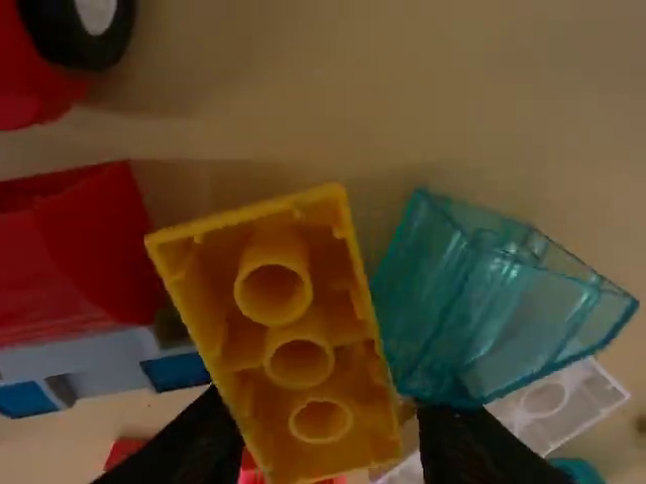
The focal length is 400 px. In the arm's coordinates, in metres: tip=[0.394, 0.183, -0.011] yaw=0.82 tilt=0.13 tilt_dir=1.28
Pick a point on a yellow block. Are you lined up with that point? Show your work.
Yellow block: pixel (354, 379)
Spot straight below the gripper: (333, 388)
Gap right in the picture: about 0.003 m
Gap up in the picture: about 0.013 m
Picture right, in the arm's axes = (cos(yaw), sin(yaw)) = (cos(0.82), sin(0.82)) = (0.682, 0.731)
Picture up, in the arm's axes = (-sin(yaw), cos(yaw)) = (-0.731, 0.682)
Move = gap right * picture right + gap up * picture up = 0.003 * (0.682, 0.731) + 0.013 * (-0.731, 0.682) = (-0.007, 0.011) m
Target = tip + move = (0.394, 0.183) + (-0.007, 0.011) = (0.387, 0.194) m
Distance to move = sqrt((-0.007)^2 + 0.011^2) = 0.013 m
Lined up (within 0.02 m)? 0.013 < 0.02, so yes
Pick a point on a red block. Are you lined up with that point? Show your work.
Red block: pixel (76, 258)
Spot straight below the gripper: (333, 388)
Gap right in the picture: about -0.040 m
Gap up in the picture: about 0.045 m
Picture right, in the arm's axes = (cos(yaw), sin(yaw)) = (cos(0.82), sin(0.82)) = (0.682, 0.731)
Picture up, in the arm's axes = (-sin(yaw), cos(yaw)) = (-0.731, 0.682)
Move = gap right * picture right + gap up * picture up = -0.040 * (0.682, 0.731) + 0.045 * (-0.731, 0.682) = (-0.060, 0.001) m
Target = tip + move = (0.394, 0.183) + (-0.060, 0.001) = (0.334, 0.184) m
Distance to move = sqrt((-0.060)^2 + 0.001^2) = 0.060 m
Lined up (within 0.02 m)? 0.060 >= 0.02, so no
